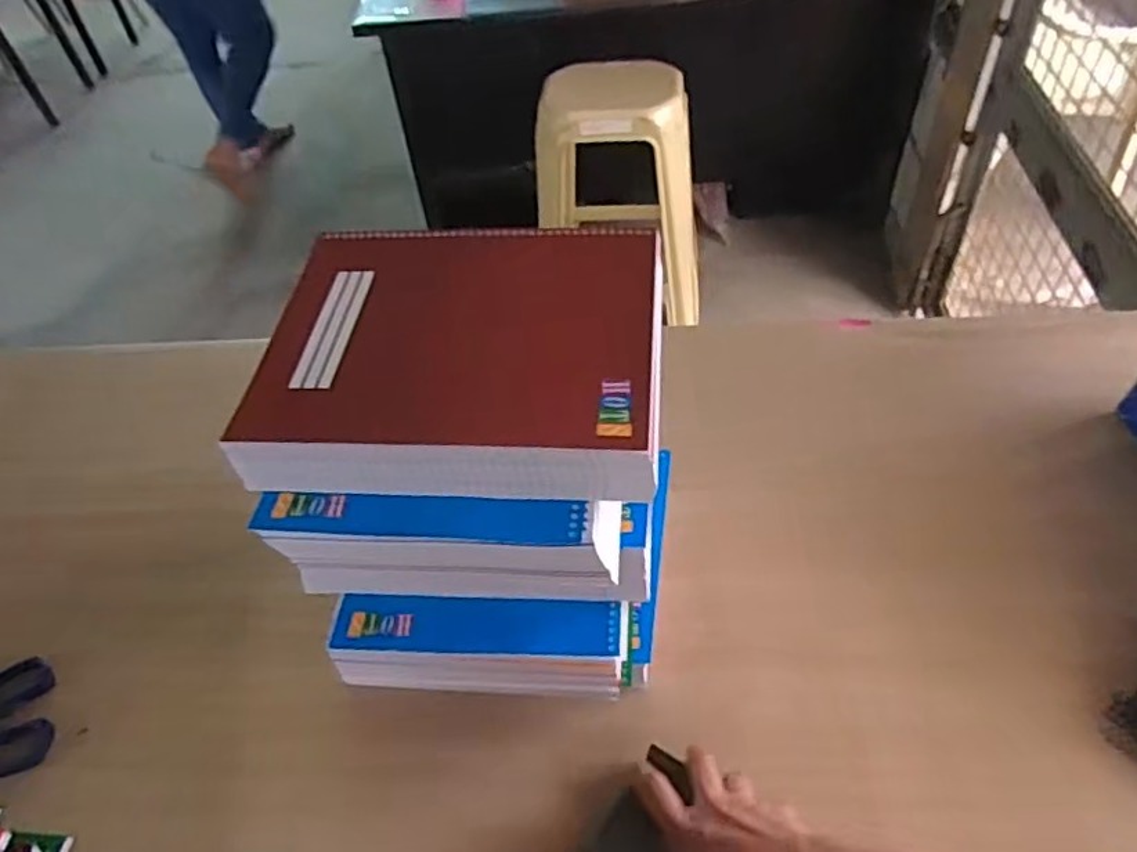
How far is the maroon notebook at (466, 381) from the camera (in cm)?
51.6
